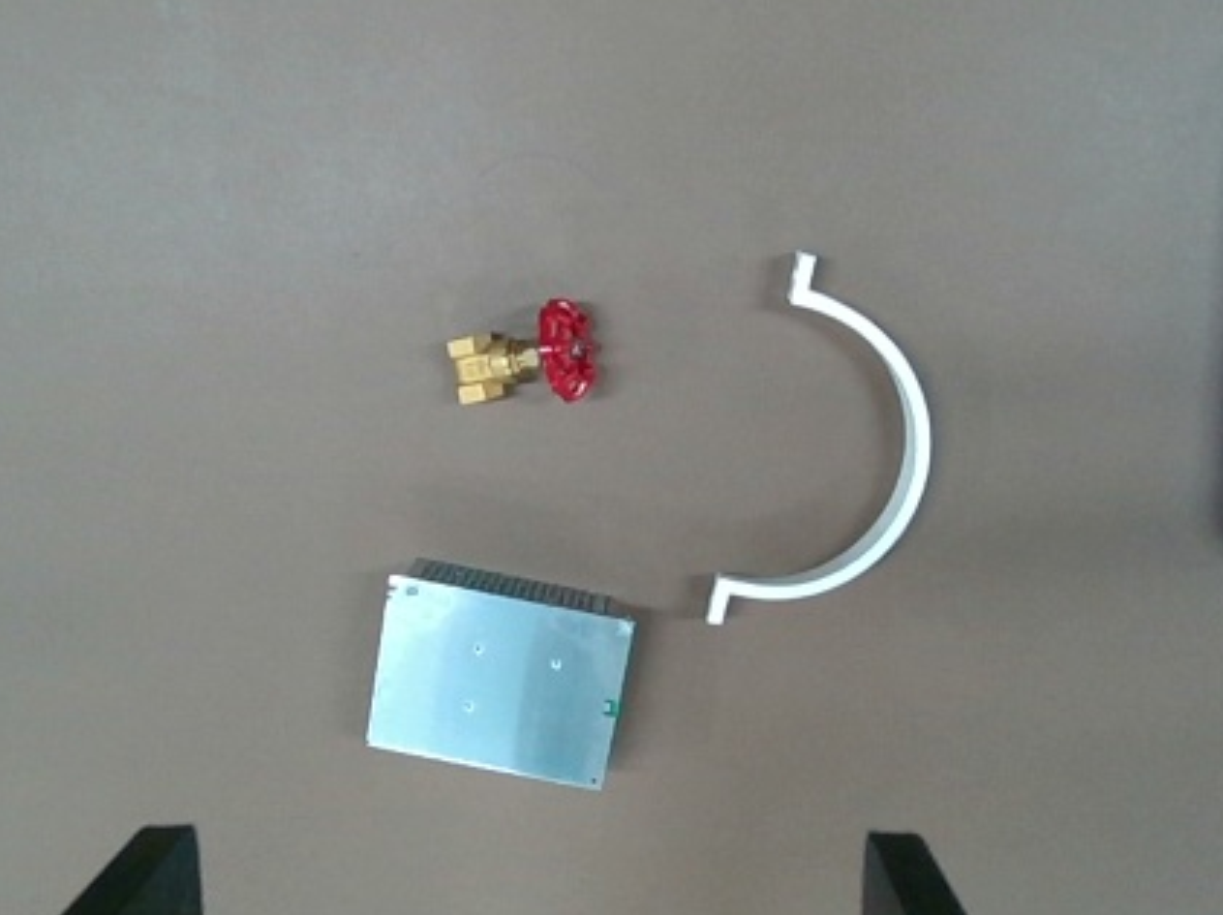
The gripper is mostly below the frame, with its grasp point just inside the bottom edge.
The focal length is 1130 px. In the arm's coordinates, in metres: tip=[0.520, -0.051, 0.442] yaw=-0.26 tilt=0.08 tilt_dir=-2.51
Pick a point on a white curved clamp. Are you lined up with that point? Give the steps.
White curved clamp: at (840, 570)
Spot straight below the gripper: (627, 456)
Gap right in the image ≈ 0.112 m
Gap up in the image ≈ -0.059 m
Image right, in the arm's axes = (cos(yaw), sin(yaw)) = (cos(-0.26), sin(-0.26)) = (0.966, -0.257)
Image up, in the arm's axes = (-sin(yaw), cos(yaw)) = (0.257, 0.966)
Move = gap right × image right + gap up × image up = 0.112 × (0.966, -0.257) + (-0.059) × (0.257, 0.966) = (0.093, -0.086) m
Target = tip + move = (0.520, -0.051) + (0.093, -0.086) = (0.613, -0.137) m
Distance to move = √(0.093² + (-0.086)²) = 0.127 m
Lined up (within 0.02 m)? 0.127 ≥ 0.02, so no
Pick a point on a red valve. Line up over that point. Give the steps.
Red valve: at (565, 341)
Spot straight below the gripper: (627, 456)
Gap right in the image ≈ -0.028 m
Gap up in the image ≈ 0.064 m
Image right, in the arm's axes = (cos(yaw), sin(yaw)) = (cos(-0.26), sin(-0.26)) = (0.966, -0.257)
Image up, in the arm's axes = (-sin(yaw), cos(yaw)) = (0.257, 0.966)
Move = gap right × image right + gap up × image up = -0.028 × (0.966, -0.257) + 0.064 × (0.257, 0.966) = (-0.011, 0.069) m
Target = tip + move = (0.520, -0.051) + (-0.011, 0.069) = (0.509, 0.018) m
Distance to move = √((-0.011)² + 0.069²) = 0.070 m
Lined up before the move (within 0.02 m)? 0.070 ≥ 0.02, so no
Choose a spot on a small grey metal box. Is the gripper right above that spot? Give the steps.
Small grey metal box: at (498, 675)
Spot straight below the gripper: (627, 456)
Gap right in the image ≈ -0.068 m
Gap up in the image ≈ -0.112 m
Image right, in the arm's axes = (cos(yaw), sin(yaw)) = (cos(-0.26), sin(-0.26)) = (0.966, -0.257)
Image up, in the arm's axes = (-sin(yaw), cos(yaw)) = (0.257, 0.966)
Move = gap right × image right + gap up × image up = -0.068 × (0.966, -0.257) + (-0.112) × (0.257, 0.966) = (-0.094, -0.091) m
Target = tip + move = (0.520, -0.051) + (-0.094, -0.091) = (0.426, -0.142) m
Distance to move = √((-0.094)² + (-0.091)²) = 0.131 m
Lined up (within 0.02 m)? 0.131 ≥ 0.02, so no
